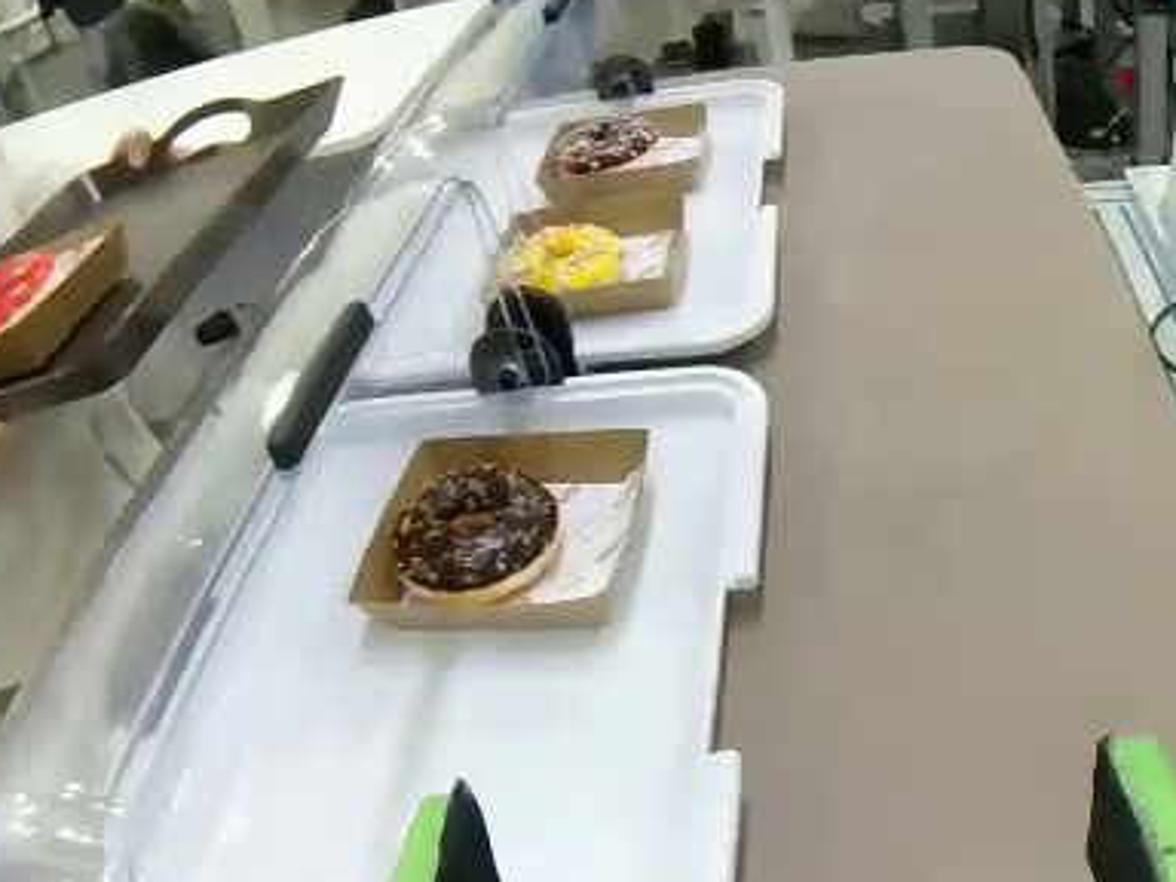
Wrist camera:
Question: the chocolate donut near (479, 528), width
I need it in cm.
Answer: 8.5 cm

